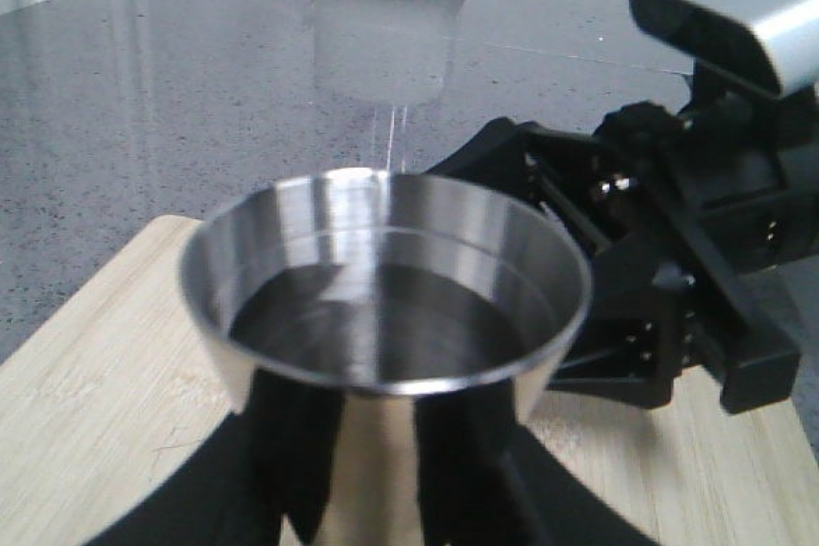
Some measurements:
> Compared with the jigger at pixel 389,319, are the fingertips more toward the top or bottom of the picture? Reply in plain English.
The fingertips are nearer the bottom of the picture than the jigger at pixel 389,319.
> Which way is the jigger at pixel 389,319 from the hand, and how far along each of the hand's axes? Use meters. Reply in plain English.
Relative to the gripper's fingertips, the jigger at pixel 389,319 is positioned 0.003 m to the right, 0.021 m up and 0.003 m back.
